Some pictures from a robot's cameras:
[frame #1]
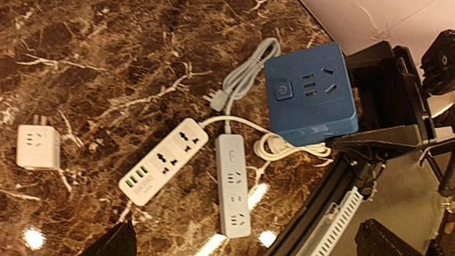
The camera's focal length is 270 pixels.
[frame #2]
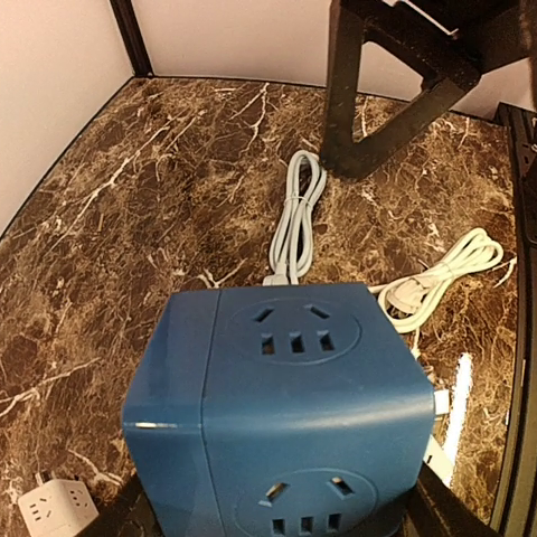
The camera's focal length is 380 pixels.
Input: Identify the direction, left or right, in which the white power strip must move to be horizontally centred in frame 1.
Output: right
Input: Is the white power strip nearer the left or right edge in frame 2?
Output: left
